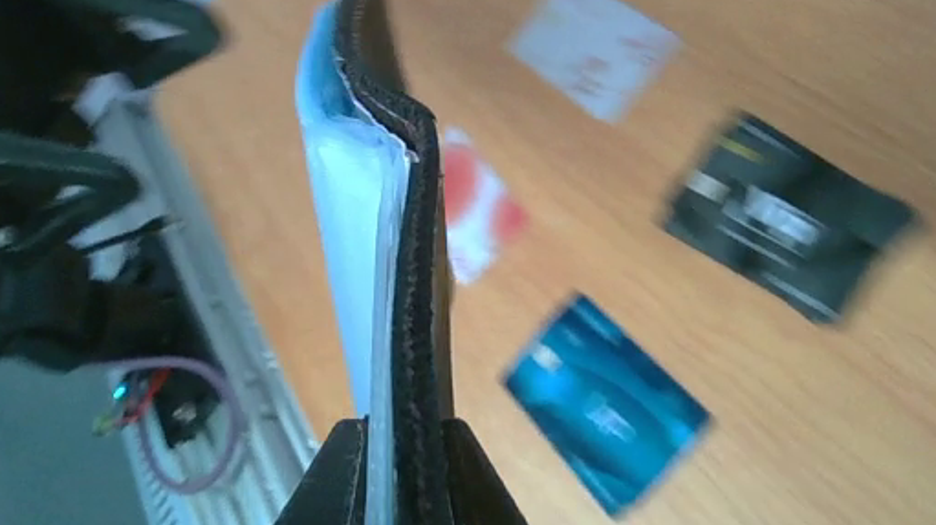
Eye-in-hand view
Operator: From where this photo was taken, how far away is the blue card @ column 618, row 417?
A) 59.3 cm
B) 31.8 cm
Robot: B)
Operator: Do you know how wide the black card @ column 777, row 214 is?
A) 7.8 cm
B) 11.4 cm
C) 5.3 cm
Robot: A)
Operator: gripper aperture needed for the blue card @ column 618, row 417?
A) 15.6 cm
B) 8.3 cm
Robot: B)
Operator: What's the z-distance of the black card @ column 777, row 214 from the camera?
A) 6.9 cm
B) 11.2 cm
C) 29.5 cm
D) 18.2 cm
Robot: C)
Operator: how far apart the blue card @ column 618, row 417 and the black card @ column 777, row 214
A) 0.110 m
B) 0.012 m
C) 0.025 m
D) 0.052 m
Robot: A)
